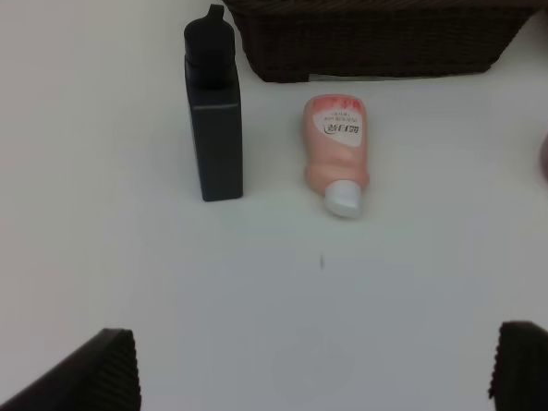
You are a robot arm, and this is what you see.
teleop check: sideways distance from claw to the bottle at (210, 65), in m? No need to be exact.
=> That's 0.06 m left.
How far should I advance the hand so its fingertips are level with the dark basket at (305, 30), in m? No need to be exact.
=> 0.39 m or so.
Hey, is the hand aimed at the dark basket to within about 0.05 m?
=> yes
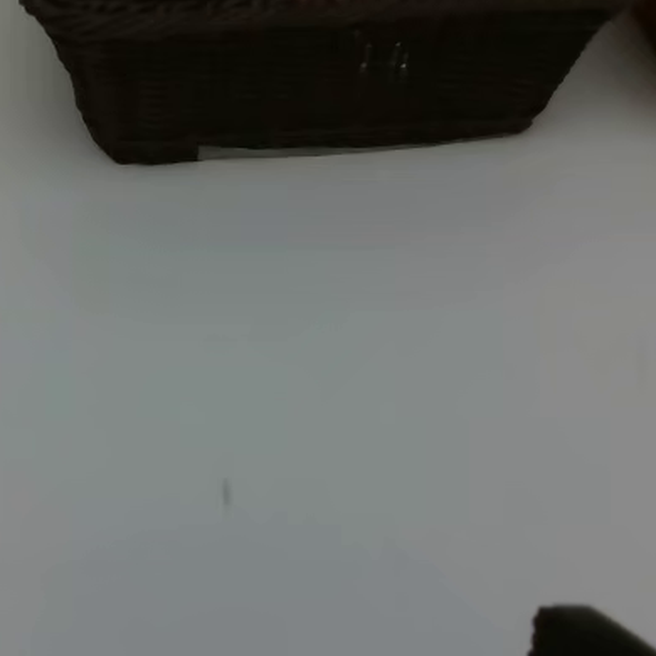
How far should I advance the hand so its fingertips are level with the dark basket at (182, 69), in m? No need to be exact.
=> 0.39 m or so.
